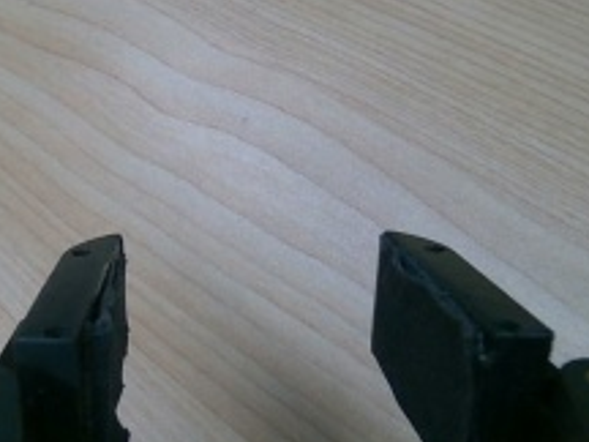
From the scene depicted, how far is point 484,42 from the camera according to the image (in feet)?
0.585

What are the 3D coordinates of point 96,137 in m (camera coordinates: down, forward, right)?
(-0.024, 0.166, -0.057)

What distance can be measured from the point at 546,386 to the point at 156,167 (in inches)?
4.56

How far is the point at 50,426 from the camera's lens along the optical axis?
6.6 cm

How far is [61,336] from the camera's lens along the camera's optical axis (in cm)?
6.5

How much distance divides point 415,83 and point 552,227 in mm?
52

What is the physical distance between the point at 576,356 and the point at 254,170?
0.087 metres

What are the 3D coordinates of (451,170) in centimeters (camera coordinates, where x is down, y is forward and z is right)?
(-1.3, 16.0, 3.9)

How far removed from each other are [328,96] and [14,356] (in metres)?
0.125

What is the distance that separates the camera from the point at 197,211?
0.510 feet

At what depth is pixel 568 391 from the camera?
7.0 cm

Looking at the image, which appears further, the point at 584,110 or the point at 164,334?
the point at 584,110

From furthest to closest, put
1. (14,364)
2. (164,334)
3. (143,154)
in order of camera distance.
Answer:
(143,154) → (164,334) → (14,364)

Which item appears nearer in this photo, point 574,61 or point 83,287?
point 83,287

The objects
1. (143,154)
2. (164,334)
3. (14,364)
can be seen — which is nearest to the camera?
(14,364)

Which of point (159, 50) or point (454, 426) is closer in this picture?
point (454, 426)

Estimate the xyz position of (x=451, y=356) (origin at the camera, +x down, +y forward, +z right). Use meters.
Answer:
(0.017, 0.078, 0.019)

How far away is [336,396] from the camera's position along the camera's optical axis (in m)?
0.134

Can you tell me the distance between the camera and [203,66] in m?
0.177

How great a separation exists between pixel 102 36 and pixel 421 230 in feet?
0.375

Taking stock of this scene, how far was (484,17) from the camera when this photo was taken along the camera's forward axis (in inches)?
7.18

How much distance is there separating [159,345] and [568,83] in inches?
5.03

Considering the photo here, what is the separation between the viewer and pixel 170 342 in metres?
0.140
